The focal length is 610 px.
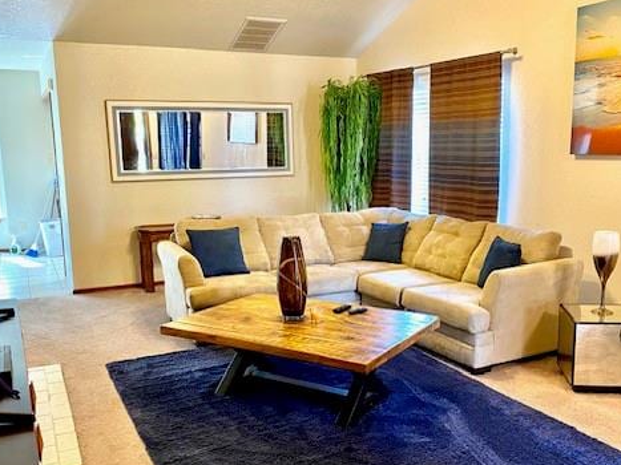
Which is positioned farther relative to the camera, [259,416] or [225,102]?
[225,102]

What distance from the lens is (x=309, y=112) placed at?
22.9ft

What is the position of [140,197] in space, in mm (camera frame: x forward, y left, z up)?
(6307, 1708, 349)

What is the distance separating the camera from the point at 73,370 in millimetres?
4000

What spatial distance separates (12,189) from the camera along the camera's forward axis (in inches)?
346

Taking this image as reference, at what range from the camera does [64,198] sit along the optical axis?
6.19m

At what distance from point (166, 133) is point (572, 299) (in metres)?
4.22

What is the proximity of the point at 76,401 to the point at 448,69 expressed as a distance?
3.98 m

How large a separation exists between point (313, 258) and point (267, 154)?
1990 mm

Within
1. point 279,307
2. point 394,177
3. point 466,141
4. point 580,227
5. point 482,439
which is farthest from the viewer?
point 394,177

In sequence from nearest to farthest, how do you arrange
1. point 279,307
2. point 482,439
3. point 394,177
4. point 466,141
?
point 482,439
point 279,307
point 466,141
point 394,177

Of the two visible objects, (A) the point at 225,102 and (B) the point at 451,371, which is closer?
(B) the point at 451,371

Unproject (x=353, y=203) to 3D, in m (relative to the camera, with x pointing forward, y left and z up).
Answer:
(6.68, -0.47, 0.31)

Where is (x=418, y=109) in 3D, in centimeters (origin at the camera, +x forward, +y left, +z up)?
(597, -105, 119)

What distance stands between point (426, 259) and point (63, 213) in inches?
151

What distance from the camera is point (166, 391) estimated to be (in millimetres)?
3573

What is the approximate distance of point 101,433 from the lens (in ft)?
10.1

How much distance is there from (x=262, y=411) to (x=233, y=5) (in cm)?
388

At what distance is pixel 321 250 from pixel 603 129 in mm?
2381

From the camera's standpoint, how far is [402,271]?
4843 mm

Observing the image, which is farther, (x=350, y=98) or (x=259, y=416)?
(x=350, y=98)

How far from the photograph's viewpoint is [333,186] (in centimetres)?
672

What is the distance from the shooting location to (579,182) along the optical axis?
432 cm
